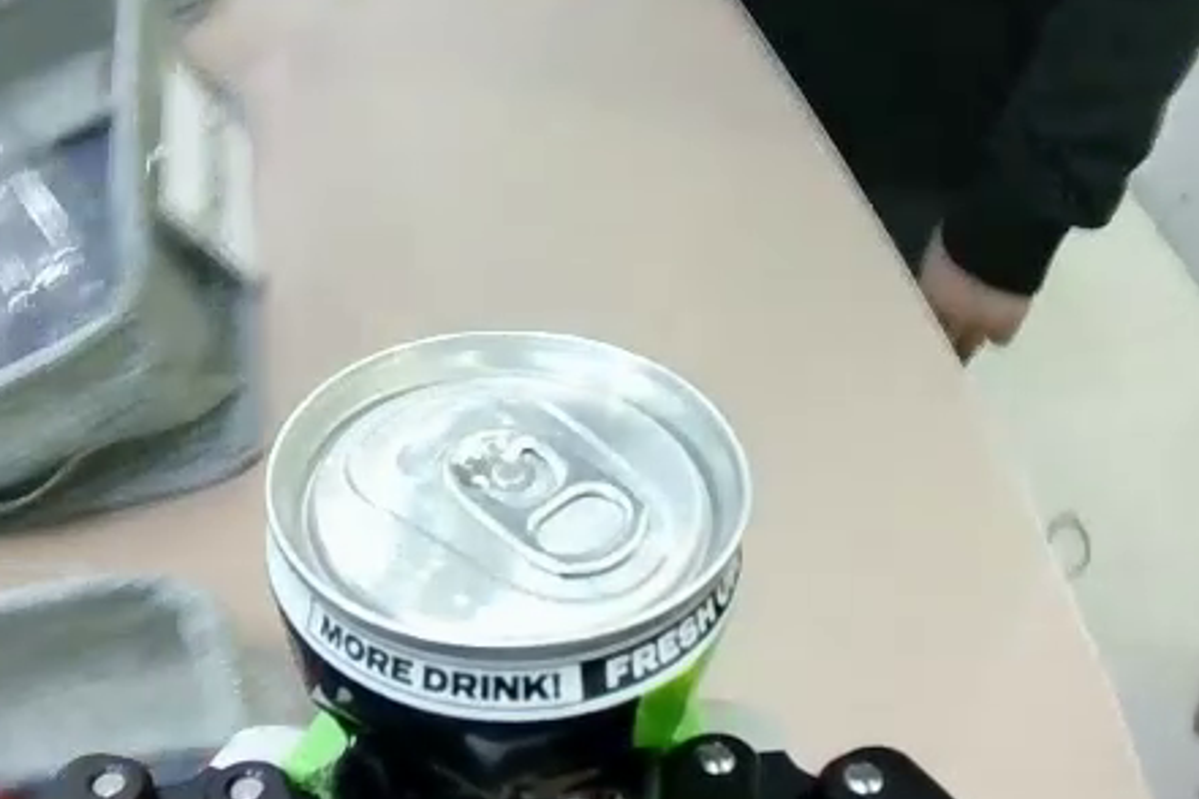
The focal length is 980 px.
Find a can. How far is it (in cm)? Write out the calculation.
Location: (507, 512)
Endpoints: (267, 566), (740, 566)
Apparent span = 740 - 267 = 473 px
Real span ≈ 5.3 cm
Distance = focal length · real span / apparent span = 980 · 5.3 / 473 = 11.0 cm
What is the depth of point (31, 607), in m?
0.297
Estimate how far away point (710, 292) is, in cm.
44.0
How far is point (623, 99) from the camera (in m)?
0.518
